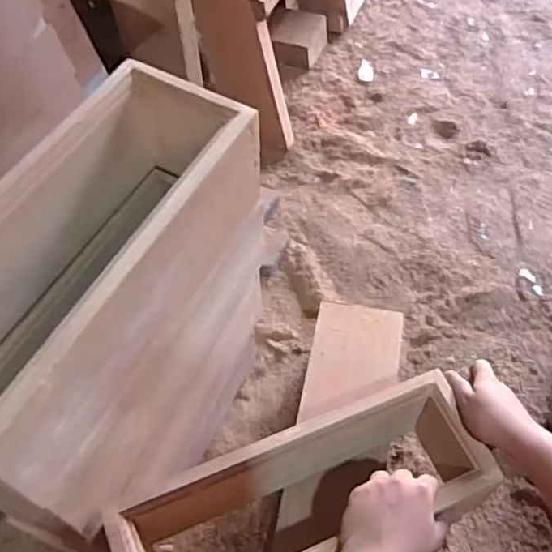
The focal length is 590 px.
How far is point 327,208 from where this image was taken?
1.21 metres

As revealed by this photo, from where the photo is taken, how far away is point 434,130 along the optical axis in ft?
4.45

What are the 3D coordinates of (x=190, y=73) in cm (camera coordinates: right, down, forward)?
(-11.3, -27.8, 88.2)

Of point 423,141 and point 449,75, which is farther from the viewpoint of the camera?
point 449,75

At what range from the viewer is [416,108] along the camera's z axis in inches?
55.31

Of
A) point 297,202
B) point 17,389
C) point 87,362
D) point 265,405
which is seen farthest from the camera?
point 297,202

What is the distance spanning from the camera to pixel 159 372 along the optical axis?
2.030 feet

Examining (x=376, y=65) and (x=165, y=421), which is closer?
(x=165, y=421)

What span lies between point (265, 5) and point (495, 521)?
918 mm

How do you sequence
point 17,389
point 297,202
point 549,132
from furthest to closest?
point 549,132
point 297,202
point 17,389

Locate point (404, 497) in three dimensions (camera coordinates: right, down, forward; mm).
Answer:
(125, 216, 544)

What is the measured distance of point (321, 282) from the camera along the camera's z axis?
1.10 meters

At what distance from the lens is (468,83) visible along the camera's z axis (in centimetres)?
146.9

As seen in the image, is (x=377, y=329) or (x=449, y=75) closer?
(x=377, y=329)

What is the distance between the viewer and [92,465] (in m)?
0.55

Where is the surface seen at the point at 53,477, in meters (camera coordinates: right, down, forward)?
(-0.181, 0.167, 0.495)

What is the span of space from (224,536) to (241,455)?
27.8cm

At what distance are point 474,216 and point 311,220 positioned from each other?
0.34m

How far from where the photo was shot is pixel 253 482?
0.65 metres

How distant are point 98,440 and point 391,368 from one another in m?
0.43

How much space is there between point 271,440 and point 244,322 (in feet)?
0.83

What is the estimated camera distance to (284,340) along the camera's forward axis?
102.8 cm

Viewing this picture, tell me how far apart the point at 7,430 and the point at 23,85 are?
76.3cm
